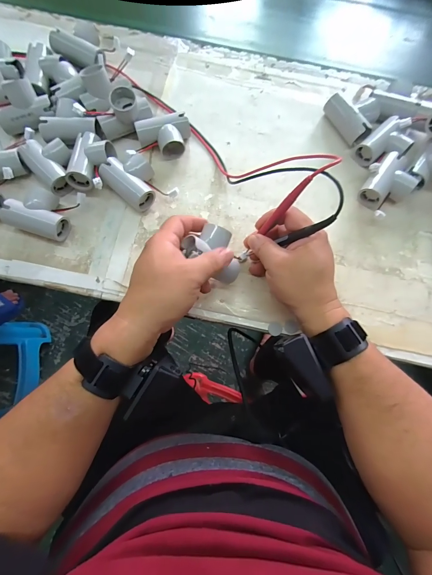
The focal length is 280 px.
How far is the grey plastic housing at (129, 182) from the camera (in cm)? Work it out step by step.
Endpoints: (101, 163), (150, 207)
True span ~ 8.7 cm
Apparent span = sqrt((150 - 101)**2 + (207 - 163)**2) = 66 px
Distance from the camera = focal length * true span / apparent span = 280 * 8.7 / 66 = 36.9 cm
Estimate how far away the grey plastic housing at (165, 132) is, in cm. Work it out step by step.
Endpoints: (136, 133), (190, 133)
True span ~ 7.7 cm
Apparent span = 190 - 136 = 54 px
Distance from the camera = focal length * true span / apparent span = 280 * 7.7 / 54 = 39.9 cm
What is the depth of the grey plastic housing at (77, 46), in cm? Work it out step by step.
Endpoints: (48, 37), (96, 61)
True span ~ 8.2 cm
Apparent span = sqrt((96 - 48)**2 + (61 - 37)**2) = 54 px
Distance from the camera = focal length * true span / apparent span = 280 * 8.2 / 54 = 42.5 cm
